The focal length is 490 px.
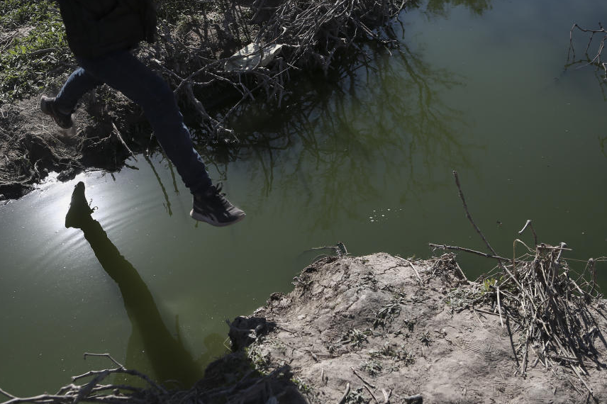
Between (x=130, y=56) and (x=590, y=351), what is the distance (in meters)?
2.35

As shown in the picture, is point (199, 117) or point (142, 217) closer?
point (142, 217)

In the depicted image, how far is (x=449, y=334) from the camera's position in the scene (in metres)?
2.07

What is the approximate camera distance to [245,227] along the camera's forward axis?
320 centimetres

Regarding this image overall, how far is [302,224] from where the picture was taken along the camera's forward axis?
3.23 metres

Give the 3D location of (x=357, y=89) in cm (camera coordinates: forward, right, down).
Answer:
(471, 52, -109)

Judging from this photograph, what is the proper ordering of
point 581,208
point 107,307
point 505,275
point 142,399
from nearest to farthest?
1. point 142,399
2. point 505,275
3. point 107,307
4. point 581,208

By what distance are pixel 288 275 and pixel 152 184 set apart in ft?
4.49

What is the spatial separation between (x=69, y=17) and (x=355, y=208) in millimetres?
2017

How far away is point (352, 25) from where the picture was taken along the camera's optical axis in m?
5.39

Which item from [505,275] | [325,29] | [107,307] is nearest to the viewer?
[505,275]

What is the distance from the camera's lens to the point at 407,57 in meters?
5.05

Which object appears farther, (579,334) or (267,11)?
(267,11)

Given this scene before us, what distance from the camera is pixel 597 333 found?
1993 millimetres

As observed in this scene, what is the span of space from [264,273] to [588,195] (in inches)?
88.7

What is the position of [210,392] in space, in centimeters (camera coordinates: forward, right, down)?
(185, -35, 73)

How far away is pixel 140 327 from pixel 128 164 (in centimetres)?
156

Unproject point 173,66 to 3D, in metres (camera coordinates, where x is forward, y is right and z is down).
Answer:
(4.28, -1.16, -1.21)

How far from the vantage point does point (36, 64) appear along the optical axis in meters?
4.29

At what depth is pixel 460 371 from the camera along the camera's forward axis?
1.90 m

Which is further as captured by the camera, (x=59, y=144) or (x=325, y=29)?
(x=325, y=29)

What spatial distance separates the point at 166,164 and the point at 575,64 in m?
3.91

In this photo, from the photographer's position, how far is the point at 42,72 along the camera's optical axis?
4168mm
